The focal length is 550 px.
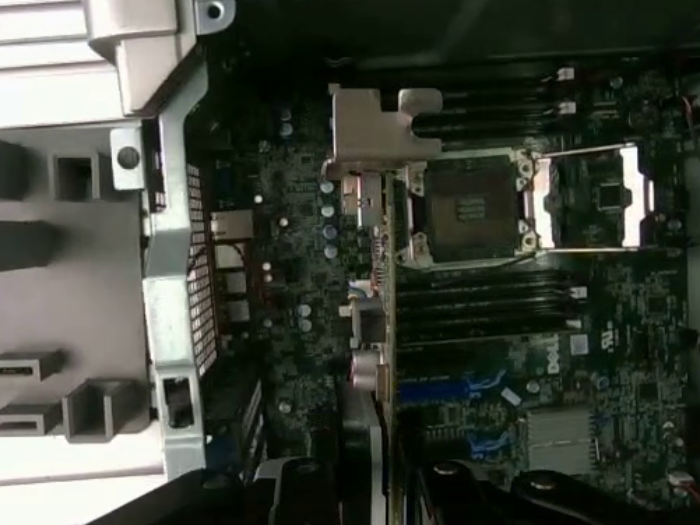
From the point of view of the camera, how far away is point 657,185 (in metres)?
0.361

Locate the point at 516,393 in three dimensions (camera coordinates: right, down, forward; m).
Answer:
(0.110, 0.087, 0.367)

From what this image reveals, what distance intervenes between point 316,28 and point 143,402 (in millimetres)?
267

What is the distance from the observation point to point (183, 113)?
0.215m

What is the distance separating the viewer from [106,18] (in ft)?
0.649

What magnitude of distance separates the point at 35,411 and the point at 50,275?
8.9cm

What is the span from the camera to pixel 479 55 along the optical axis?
0.337m

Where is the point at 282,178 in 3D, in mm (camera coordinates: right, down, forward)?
(-43, -54, 350)

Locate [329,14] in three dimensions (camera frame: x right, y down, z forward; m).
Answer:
(-0.009, -0.105, 0.231)

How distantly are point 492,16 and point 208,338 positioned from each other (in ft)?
0.727

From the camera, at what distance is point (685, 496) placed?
377mm

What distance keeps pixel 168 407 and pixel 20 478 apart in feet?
0.828

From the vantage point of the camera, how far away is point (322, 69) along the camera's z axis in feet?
1.097

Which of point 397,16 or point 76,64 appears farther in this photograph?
point 76,64

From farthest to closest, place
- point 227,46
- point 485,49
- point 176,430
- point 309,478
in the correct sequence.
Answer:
point 485,49
point 227,46
point 176,430
point 309,478

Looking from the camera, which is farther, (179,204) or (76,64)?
(76,64)

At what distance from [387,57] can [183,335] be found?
0.217 meters

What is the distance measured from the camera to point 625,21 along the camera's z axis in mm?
293

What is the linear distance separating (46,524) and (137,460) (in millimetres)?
81

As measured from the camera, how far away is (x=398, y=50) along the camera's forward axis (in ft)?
1.063

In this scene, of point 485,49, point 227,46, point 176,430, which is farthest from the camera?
point 485,49

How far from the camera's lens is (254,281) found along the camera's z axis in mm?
350

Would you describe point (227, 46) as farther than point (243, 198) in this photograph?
No
